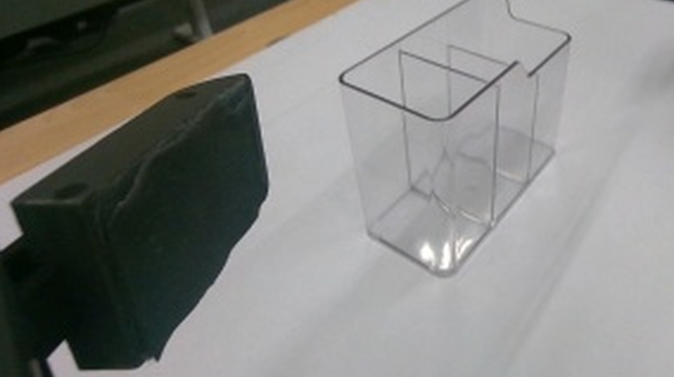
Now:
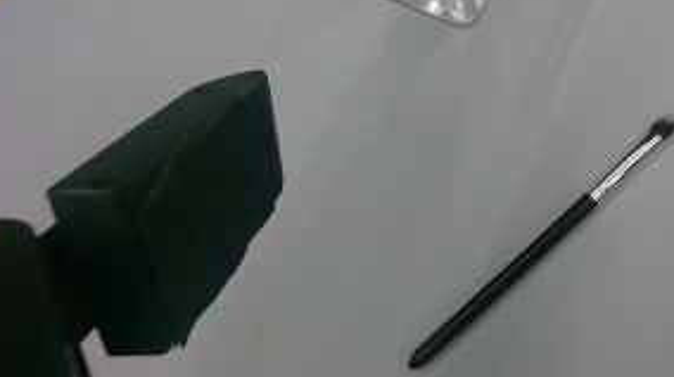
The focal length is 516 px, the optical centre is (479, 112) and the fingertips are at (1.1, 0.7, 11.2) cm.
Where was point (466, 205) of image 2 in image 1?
out of view
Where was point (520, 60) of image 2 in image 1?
[491, 319]
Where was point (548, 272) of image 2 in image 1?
out of view
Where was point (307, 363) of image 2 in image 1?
out of view
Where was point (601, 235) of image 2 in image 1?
out of view
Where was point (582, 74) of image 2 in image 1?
[552, 341]
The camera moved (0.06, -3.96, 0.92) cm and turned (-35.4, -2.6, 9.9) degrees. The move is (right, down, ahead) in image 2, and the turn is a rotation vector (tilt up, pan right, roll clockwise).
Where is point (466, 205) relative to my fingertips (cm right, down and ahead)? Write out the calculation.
In image 1: out of view, so can't triangulate
Estimated depth: about 22.9 cm
Right of the camera = (x - centre x) * depth / focal length = (466 - 479) * 22.9 / 516 = -0.6 cm
Down from the camera = (y - centre y) * depth / focal length = (205 - 112) * 22.9 / 516 = 4.1 cm
Offset = (right, down, depth) - fingertips = (-0.6, 4.1, 22.9) - (1.1, 0.7, 11.2) = (-1.7, 3.4, 11.7) cm
Between the fingers? no
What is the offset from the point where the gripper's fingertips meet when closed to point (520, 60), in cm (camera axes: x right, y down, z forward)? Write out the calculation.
In image 1: (491, 319)
Lens distortion: small
Without the rotation = (491, 319) rotated by (35.4, 2.6, -9.9) degrees = (520, -18)
Parallax in y = -18 - 60 = -78 px
Pixels from centre = -18 - 112 = -130 px
Depth = (focal length * move down - pixels from centre * move ahead) / parallax = (516 * (-3.96) - (-130) * 0.92) / (-78) = (-2043.36 - (-119.6)) / (-78) = -1923.76 / (-78) = 24.7 cm
Right of the camera = (x - centre x) * depth / focal length = (520 - 479) * 24.7 / 516 = 2.0 cm
Down from the camera = (y - centre y) * depth / focal length = (60 - 112) * 24.7 / 516 = -2.5 cm
Offset = (right, down, depth) - fingertips = (2.0, -2.5, 24.7) - (1.1, 0.7, 11.2) = (0.9, -3.2, 13.5) cm
Between the fingers? no
